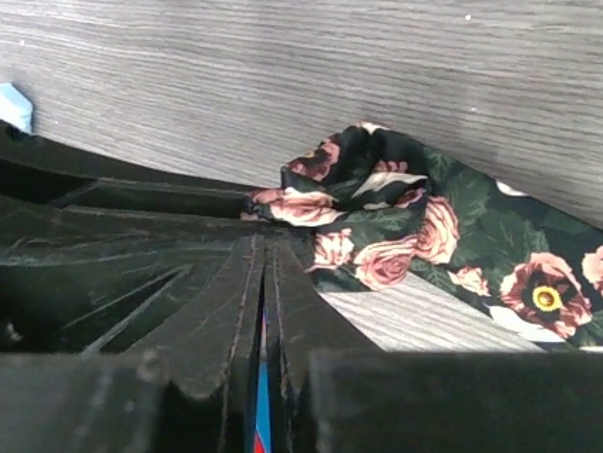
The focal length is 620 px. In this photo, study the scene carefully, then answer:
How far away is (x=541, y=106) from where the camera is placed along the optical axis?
0.167 metres

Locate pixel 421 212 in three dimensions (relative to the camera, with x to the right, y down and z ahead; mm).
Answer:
(35, -4, 183)

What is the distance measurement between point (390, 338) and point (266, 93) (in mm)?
99

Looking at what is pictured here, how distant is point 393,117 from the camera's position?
0.640 feet

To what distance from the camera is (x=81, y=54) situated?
283 millimetres

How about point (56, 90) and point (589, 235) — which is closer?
point (589, 235)

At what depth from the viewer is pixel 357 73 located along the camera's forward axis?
0.197 meters

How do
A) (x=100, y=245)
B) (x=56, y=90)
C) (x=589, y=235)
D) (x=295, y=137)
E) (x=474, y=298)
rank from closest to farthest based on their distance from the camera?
(x=100, y=245), (x=589, y=235), (x=474, y=298), (x=295, y=137), (x=56, y=90)

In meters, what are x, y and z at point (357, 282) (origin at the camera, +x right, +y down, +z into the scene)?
(0.017, 0.017, 0.190)

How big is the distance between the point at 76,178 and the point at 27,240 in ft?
0.092

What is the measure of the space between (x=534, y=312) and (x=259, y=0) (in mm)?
135

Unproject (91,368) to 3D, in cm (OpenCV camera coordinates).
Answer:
(-1.2, 0.8, 3.4)

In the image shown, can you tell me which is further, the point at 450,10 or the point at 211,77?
the point at 211,77

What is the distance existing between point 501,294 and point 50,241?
0.124 metres

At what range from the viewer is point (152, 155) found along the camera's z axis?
274 mm

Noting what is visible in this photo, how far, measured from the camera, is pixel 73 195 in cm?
15.4

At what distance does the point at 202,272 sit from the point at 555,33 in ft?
0.366

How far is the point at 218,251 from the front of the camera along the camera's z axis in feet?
0.530

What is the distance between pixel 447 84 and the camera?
0.181 metres

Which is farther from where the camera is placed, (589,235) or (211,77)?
(211,77)

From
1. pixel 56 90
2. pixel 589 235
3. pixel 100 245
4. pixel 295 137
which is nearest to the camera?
pixel 100 245

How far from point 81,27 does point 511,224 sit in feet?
0.693

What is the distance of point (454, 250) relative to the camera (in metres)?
0.187
